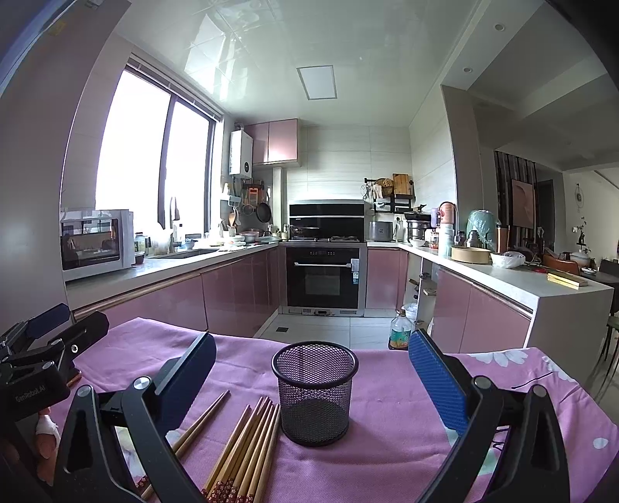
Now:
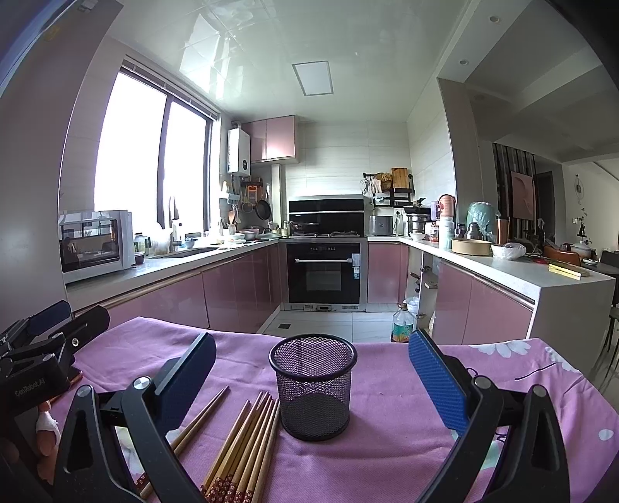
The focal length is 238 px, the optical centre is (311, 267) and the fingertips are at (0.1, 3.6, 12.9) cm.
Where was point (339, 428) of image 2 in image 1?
[338, 434]
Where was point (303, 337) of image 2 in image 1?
[305, 344]
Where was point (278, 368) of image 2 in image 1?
[280, 375]
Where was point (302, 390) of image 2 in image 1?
[303, 397]
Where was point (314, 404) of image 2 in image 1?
[314, 410]
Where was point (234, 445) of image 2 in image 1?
[235, 450]
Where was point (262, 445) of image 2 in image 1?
[262, 450]
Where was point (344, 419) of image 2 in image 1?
[343, 425]
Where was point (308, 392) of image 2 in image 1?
[309, 399]
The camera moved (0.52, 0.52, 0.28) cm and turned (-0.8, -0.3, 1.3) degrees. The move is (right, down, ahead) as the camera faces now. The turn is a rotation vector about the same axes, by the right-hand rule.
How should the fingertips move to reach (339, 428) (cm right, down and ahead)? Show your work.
Same point in image 1: (338, 434)
Lens distortion: too large to triangulate
Depth ≈ 21.2 cm
Right of the camera ≈ 3.1 cm
Down from the camera ≈ 17.4 cm
From the fingertips = (right, down, depth) - fingertips = (3.1, 17.4, 21.2) - (0.1, 3.6, 12.9) = (3.0, 13.8, 8.3) cm
Is that point where the fingertips would close? no
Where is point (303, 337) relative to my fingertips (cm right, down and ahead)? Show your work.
Same point in image 1: (305, 344)
Lens distortion: small
Corrected for the turn = (305, 344) rotated by (0.8, 0.3, -1.3) degrees = (308, 340)
Disparity in x = 308 - 303 = 5 px, too small to triangulate
Depth ≈ 25.9 cm
Right of the camera ≈ -0.8 cm
Down from the camera ≈ 7.9 cm
From the fingertips = (right, down, depth) - fingertips = (-0.8, 7.9, 25.9) - (0.1, 3.6, 12.9) = (-0.9, 4.3, 13.0) cm
Is that point where the fingertips would close? no
